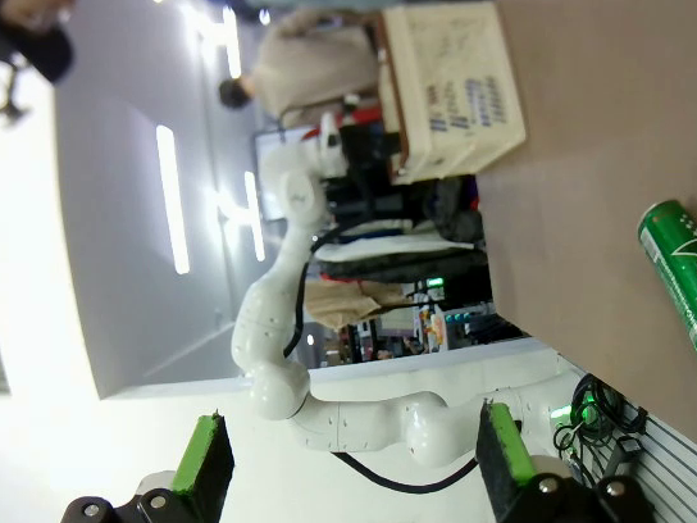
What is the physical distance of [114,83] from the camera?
2470mm

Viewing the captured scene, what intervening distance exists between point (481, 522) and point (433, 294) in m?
1.104

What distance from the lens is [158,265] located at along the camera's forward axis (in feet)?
8.720

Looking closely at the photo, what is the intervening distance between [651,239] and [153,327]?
2.499 meters

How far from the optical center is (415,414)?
0.873 metres

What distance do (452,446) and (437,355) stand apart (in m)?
0.925

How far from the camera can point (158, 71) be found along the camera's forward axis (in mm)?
3173

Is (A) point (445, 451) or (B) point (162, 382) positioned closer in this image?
(A) point (445, 451)

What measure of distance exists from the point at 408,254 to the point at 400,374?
0.525m

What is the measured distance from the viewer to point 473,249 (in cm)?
187.9

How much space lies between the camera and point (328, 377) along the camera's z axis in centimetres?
165.6

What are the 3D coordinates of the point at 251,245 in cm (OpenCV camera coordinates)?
(-96.3, -16.1, 457.5)

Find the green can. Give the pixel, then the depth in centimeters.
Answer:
(695, 278), 27.9 centimeters

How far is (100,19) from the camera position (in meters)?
2.353

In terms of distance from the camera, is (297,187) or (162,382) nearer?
(297,187)

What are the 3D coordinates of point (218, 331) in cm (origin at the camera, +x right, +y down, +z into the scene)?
(-96.4, 51.7, 334.2)

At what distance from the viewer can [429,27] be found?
0.722 meters

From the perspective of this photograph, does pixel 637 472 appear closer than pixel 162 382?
Yes
